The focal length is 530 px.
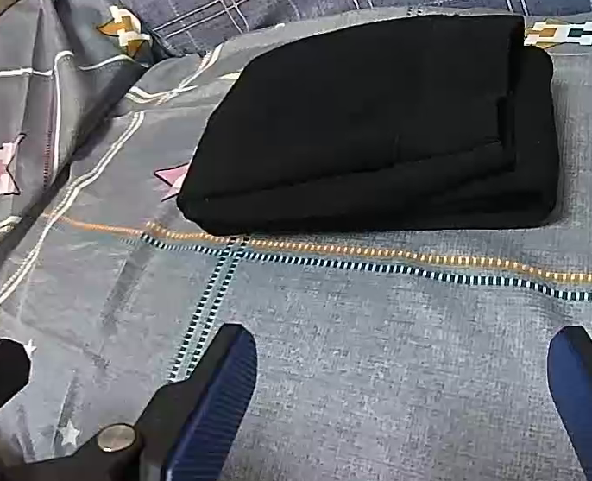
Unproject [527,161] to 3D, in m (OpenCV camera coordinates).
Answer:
(0.111, -0.037, 0.236)

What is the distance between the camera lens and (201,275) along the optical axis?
1.066 feet

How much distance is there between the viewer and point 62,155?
51.6cm

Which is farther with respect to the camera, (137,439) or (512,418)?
(512,418)

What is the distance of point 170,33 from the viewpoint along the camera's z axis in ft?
2.129

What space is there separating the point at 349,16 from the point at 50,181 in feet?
1.172

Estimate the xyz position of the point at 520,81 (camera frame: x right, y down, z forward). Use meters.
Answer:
(0.124, -0.088, 0.268)

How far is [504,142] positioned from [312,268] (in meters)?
0.124

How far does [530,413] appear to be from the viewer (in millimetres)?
200

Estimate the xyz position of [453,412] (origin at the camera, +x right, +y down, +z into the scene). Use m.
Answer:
(0.066, 0.076, 0.216)

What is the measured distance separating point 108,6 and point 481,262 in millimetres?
613

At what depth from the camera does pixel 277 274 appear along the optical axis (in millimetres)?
303

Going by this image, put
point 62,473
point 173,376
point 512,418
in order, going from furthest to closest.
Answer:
point 173,376 > point 512,418 > point 62,473

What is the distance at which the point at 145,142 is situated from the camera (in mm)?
493

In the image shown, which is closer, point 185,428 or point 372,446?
point 185,428

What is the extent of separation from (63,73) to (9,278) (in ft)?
0.844

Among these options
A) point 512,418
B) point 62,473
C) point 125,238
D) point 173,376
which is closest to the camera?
point 62,473

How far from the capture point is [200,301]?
12.27 inches

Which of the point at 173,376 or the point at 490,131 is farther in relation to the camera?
the point at 173,376

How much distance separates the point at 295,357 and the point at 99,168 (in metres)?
0.325

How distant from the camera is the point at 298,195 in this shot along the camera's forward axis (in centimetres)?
28.5

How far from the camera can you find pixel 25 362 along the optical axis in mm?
178

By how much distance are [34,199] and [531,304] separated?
0.458 meters
